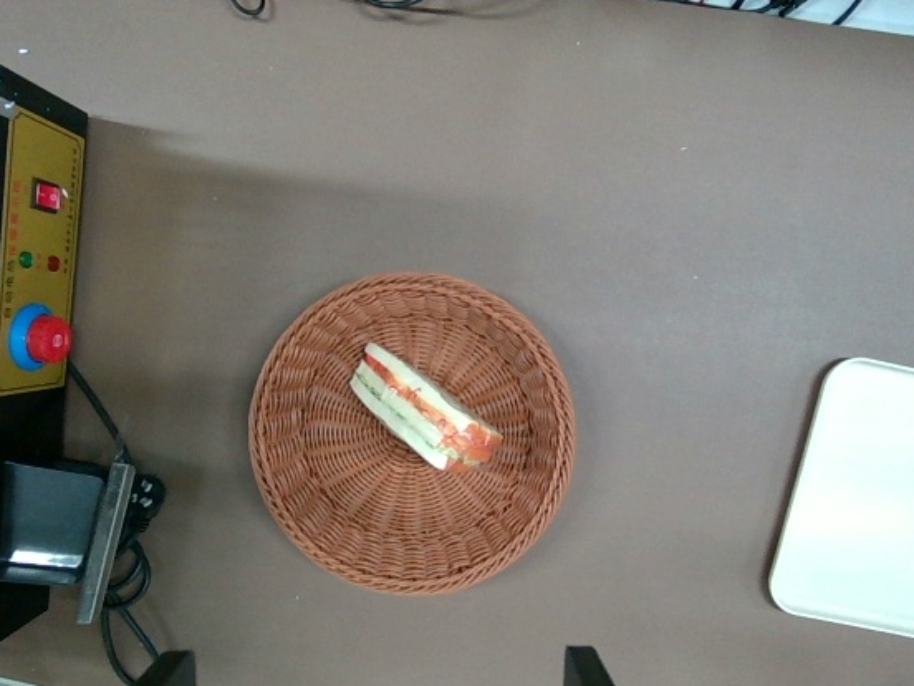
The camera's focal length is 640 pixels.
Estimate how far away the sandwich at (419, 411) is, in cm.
51.8
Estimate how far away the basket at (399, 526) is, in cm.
57.3
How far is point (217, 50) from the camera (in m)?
0.588
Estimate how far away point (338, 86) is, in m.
0.592
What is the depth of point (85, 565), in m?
0.576
